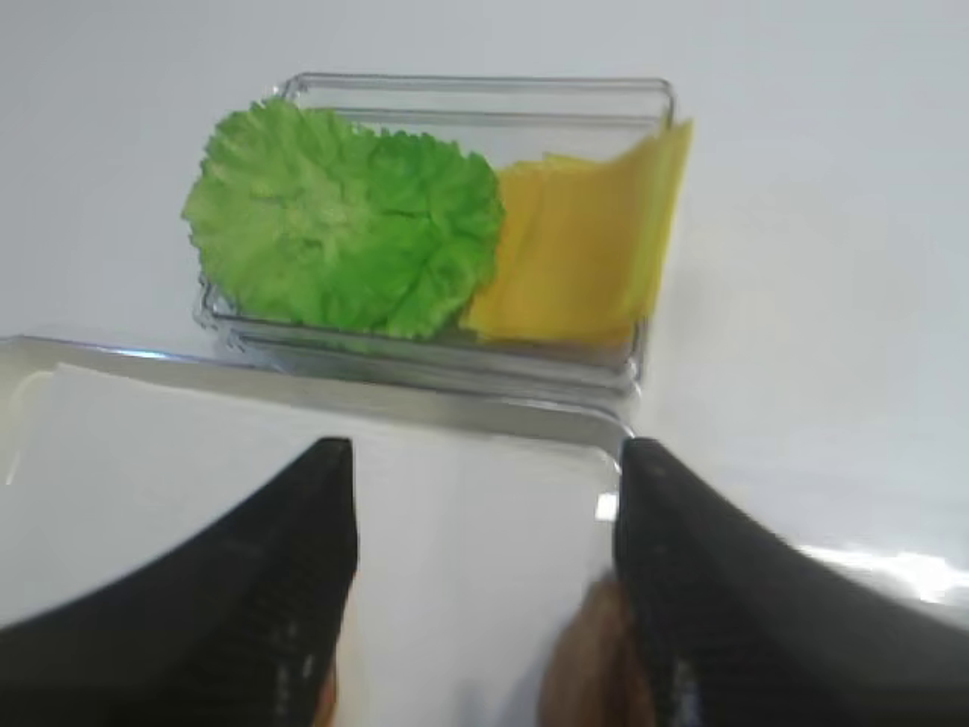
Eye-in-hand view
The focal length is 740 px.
**0.1 metres forward along the gripper axis — would that still leave it short of the yellow cheese slices near (582, 243)?**
yes

**From the jaws, how far left or right is the lettuce leaf near (347, 215) (metres)? No need to be exact.**
Around 0.07 metres to the left.

**Quick one: is the yellow cheese slices near (582, 243) leftward of the tool tip?**
no

**Would a 0.19 metres advance of the TCP along its approach vector fall short of the lettuce leaf near (347, 215)?**
yes

